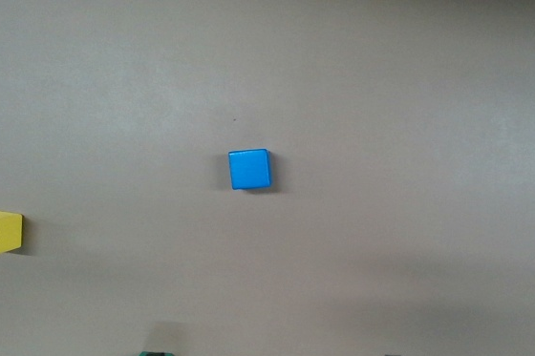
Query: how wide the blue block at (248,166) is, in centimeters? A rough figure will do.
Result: 5 cm.
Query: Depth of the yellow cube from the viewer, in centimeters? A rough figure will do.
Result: 51 cm.
